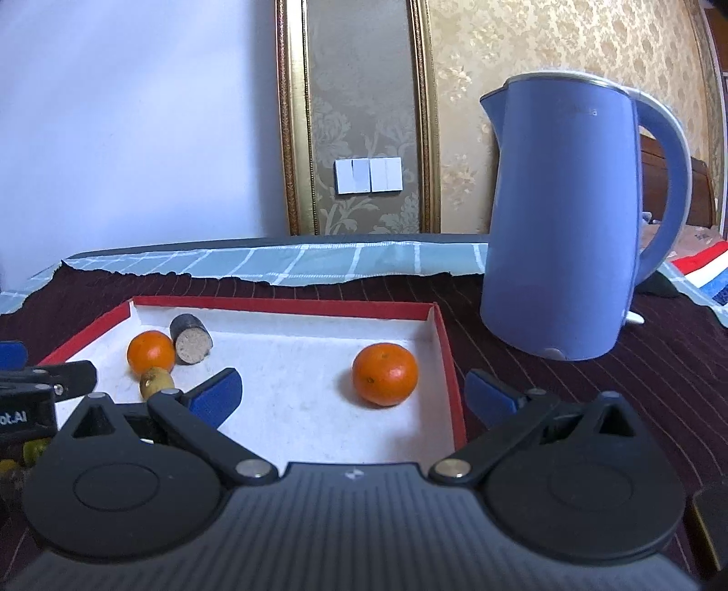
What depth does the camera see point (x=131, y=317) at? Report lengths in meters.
0.312 m
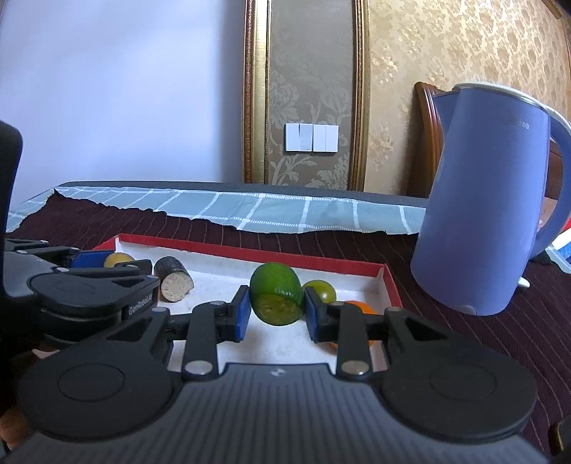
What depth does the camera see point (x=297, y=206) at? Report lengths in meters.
0.483 m
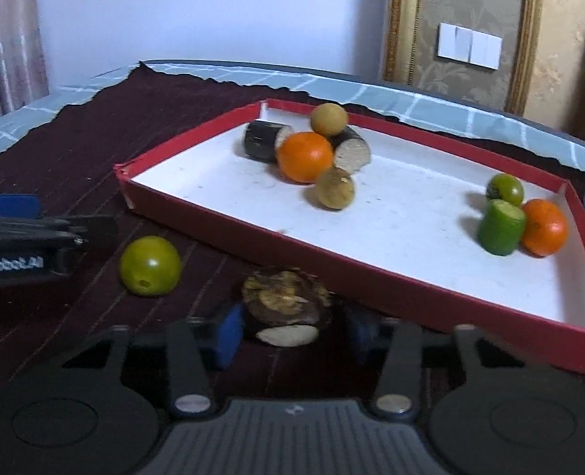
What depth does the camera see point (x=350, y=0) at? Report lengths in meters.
0.752 m
